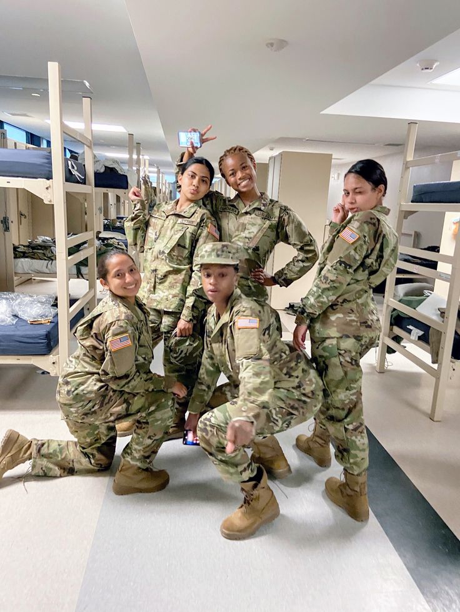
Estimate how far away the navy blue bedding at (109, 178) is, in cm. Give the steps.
Endpoints: (94, 177), (128, 179)
Actual size ≈ 39.5 cm
Apparent size = √((128 − 94)² + (179 − 177)²) = 34 px
Focal length ≈ 450 px
Depth = focal length × actual size / apparent size = 450 × 39.5 / 34 = 522.8 cm
